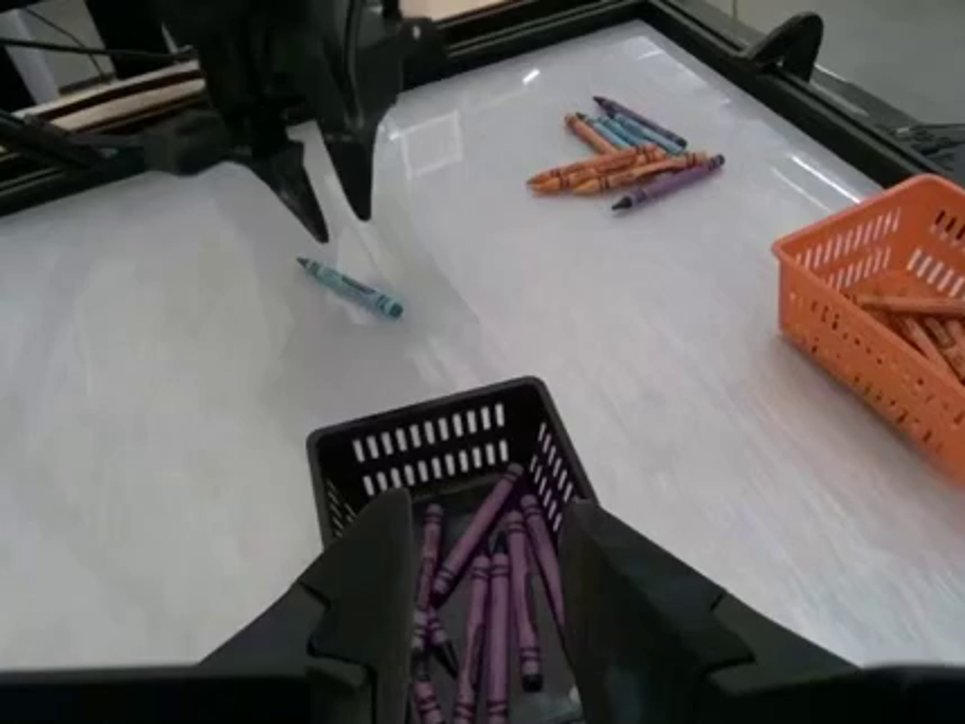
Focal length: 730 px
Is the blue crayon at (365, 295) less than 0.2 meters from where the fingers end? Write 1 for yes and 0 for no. 0
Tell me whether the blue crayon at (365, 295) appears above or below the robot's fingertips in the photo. The blue crayon at (365, 295) appears above the robot's fingertips in the photo.
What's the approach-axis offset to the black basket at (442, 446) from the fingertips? 23 centimeters more.
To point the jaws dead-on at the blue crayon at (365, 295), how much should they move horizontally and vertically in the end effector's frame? It's 5 centimeters left and 4 centimeters down in the gripper's frame.
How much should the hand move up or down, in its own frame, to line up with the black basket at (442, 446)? Move the gripper 9 centimeters down.
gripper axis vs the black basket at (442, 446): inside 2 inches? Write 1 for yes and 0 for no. 0
